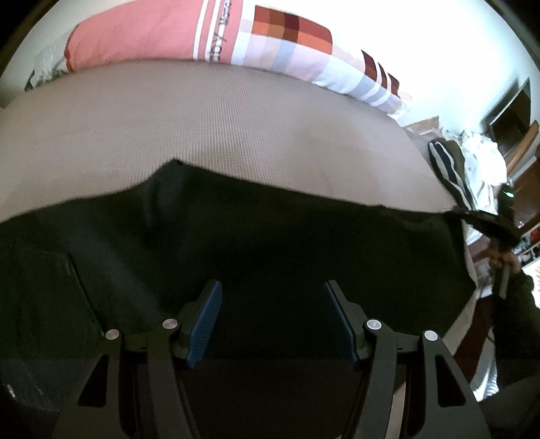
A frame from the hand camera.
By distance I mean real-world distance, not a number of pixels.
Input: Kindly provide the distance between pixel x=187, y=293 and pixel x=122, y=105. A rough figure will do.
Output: From pixel x=187, y=293 to pixel x=122, y=105 it is 255 millimetres.
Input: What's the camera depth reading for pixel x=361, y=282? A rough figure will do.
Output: The scene depth at pixel x=361, y=282 is 183 millimetres.
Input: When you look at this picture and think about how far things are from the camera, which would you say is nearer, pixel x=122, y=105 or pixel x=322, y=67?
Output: Depth-wise, of pixel x=122, y=105 and pixel x=322, y=67, the nearer is pixel x=122, y=105.
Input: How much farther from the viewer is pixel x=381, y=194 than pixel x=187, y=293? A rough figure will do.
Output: The depth gap between pixel x=187, y=293 and the farther pixel x=381, y=194 is 148 millimetres.
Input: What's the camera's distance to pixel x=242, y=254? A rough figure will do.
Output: The range from the camera to pixel x=242, y=254 is 149 millimetres.
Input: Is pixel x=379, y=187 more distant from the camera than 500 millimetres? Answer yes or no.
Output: No.
